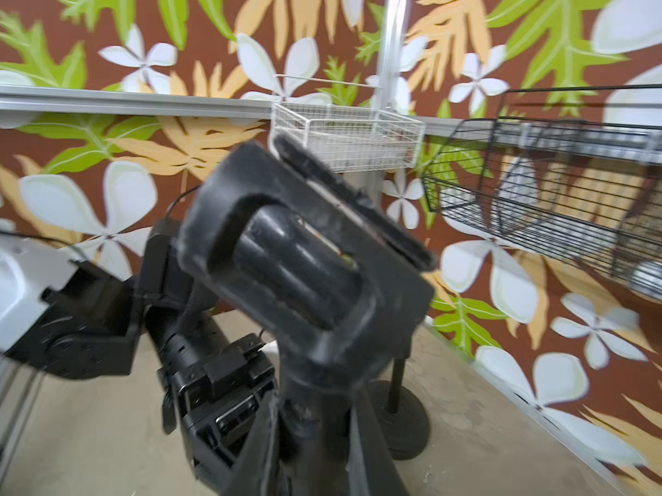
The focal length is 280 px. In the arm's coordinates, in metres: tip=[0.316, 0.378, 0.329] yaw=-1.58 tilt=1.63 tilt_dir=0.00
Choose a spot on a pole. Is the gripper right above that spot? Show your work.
Pole: at (311, 430)
Spot straight below the gripper: (308, 406)
Error right in the image ≈ -0.001 m
Error up in the image ≈ -0.019 m
Image right, in the arm's axes = (cos(yaw), sin(yaw)) = (cos(-1.58), sin(-1.58)) = (-0.009, -1.000)
Image up, in the arm's axes = (-sin(yaw), cos(yaw)) = (1.000, -0.009)
Move = error right × image right + error up × image up = -0.001 × (-0.009, -1.000) + (-0.019) × (1.000, -0.009) = (-0.019, 0.001) m
Goal = tip + move = (0.316, 0.378) + (-0.019, 0.001) = (0.297, 0.379) m
Distance to move = √((-0.019)² + 0.001²) = 0.019 m
Lined up (within 0.02 m)? 0.019 < 0.02, so yes
